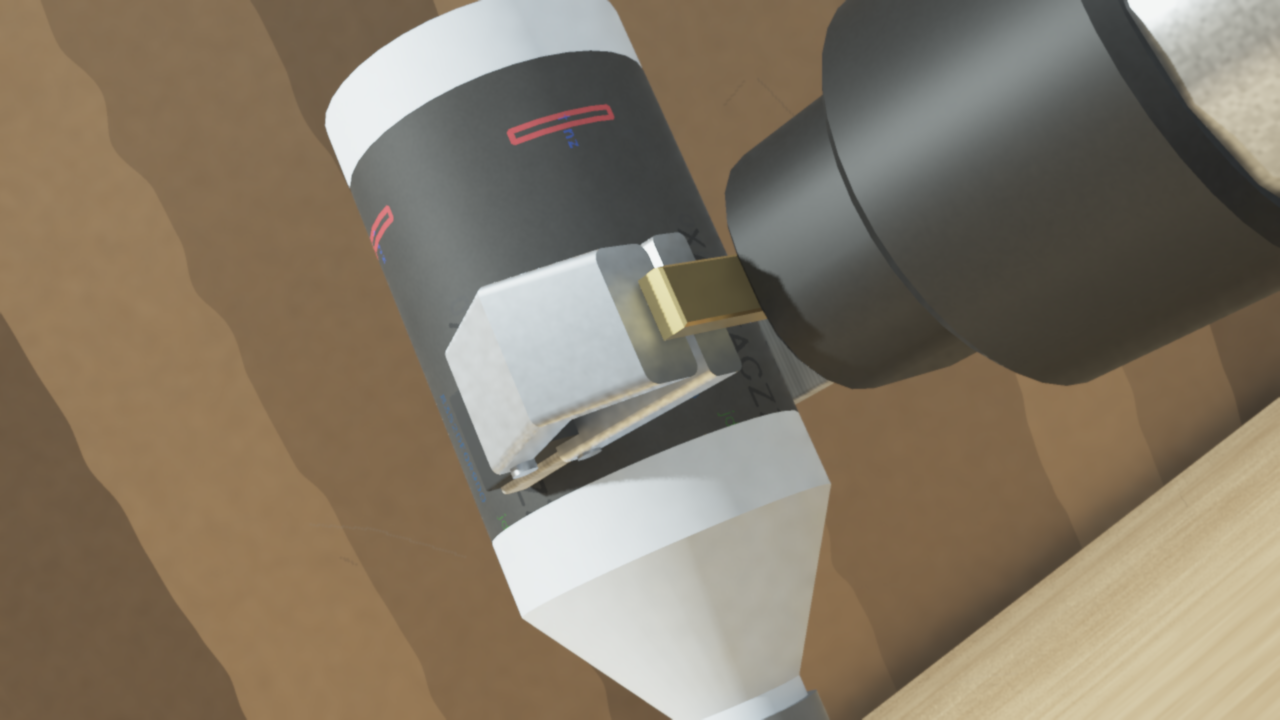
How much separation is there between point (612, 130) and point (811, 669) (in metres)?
0.27

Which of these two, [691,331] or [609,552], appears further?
[609,552]

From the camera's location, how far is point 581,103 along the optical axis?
27.9 cm

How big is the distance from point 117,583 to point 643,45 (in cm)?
22.1

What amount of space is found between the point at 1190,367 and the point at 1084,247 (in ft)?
1.32

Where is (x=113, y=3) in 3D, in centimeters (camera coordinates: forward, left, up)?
(36.6, 13.8, 9.3)

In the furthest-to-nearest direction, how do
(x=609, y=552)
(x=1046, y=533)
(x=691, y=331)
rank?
(x=1046, y=533)
(x=609, y=552)
(x=691, y=331)

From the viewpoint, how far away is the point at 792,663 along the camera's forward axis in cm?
27.8

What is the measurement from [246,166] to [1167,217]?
0.896 feet

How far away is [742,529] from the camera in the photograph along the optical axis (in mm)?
261

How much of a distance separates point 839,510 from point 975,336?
0.29 metres

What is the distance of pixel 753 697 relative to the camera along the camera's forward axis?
0.895ft

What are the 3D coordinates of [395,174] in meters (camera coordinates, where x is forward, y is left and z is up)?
(0.281, 0.049, 0.037)

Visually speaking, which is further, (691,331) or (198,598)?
(198,598)

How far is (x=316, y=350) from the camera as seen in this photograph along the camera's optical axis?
400 mm

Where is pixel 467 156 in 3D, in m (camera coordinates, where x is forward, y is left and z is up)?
(0.274, 0.034, 0.040)

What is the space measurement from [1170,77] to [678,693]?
15.2cm

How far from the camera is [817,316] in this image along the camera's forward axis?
0.22 m

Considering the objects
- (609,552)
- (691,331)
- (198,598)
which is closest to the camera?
(691,331)

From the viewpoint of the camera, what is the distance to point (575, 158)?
27.4 centimetres

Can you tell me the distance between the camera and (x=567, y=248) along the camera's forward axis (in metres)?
0.27

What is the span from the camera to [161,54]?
373 mm

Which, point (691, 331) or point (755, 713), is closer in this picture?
point (691, 331)
